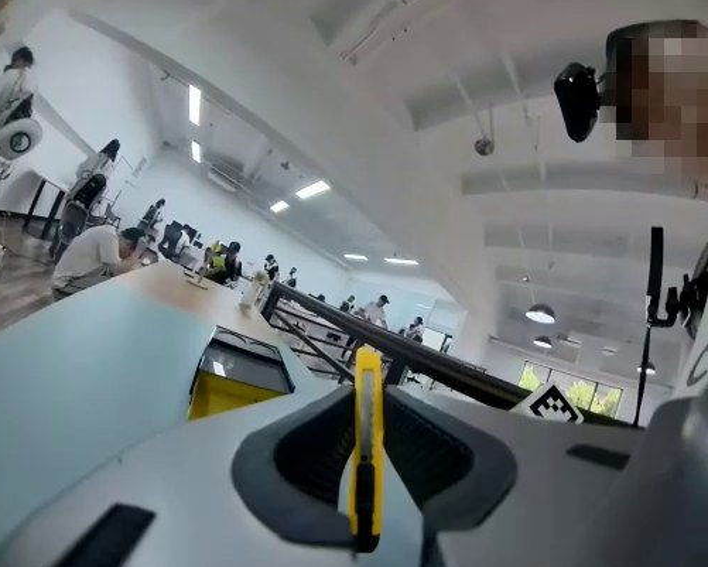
> Taking 100 cm as the threshold, is the point at 420,149 beyond it from the camera?
yes
> Need to know the nearer one: the point at 370,160 or the point at 245,226. Tell me briefly.
It's the point at 370,160.
> Between the point at 420,149 and the point at 245,226, how far is it? I need it in centimetres. Tell me briefly.
497 cm
> Which is nearer in depth, the point at 443,185 or the point at 509,163? Tell me briefly.
That would be the point at 509,163.
> Please estimate how far the point at 287,99 lies from the point at 509,163. I need it in centimetres. Tell me briefly.
Approximately 283 cm.
> Is the point at 229,323 less than 51 cm from the camera?
no
> Would the point at 287,99 be more than 70 cm from the camera in this shot?
yes
